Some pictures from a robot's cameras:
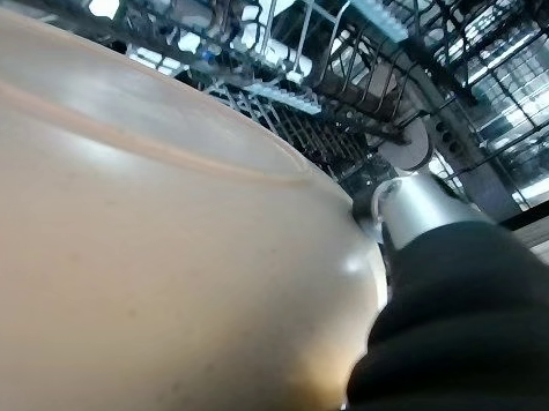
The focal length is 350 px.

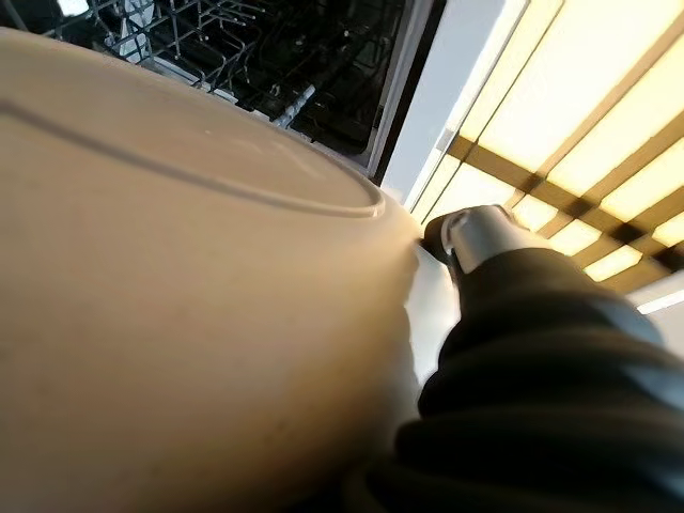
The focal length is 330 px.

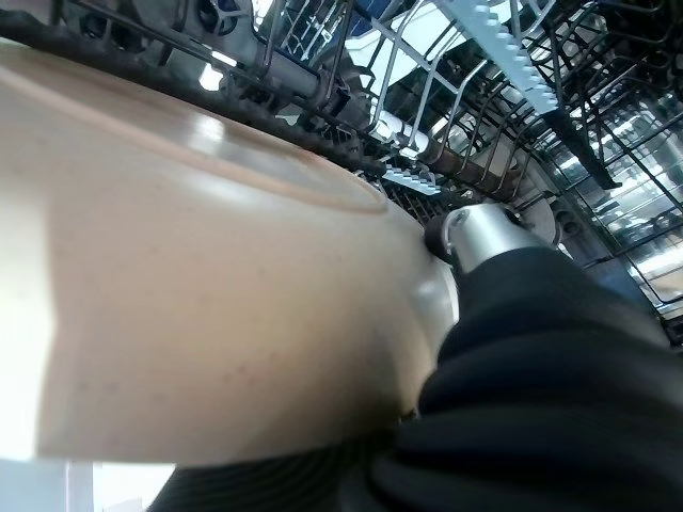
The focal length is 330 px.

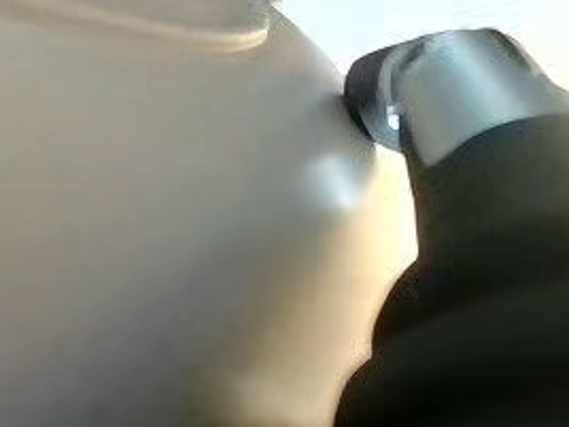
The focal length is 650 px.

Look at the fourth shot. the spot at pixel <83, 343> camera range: 0.06 meters
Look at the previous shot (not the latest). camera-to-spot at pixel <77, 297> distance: 0.05 meters
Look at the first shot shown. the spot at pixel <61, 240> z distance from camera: 0.06 meters
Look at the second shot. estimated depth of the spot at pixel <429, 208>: 1.12 meters
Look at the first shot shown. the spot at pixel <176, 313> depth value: 0.06 meters
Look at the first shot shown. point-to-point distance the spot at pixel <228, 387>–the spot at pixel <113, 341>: 0.02 meters
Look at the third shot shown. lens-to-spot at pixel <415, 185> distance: 0.23 meters
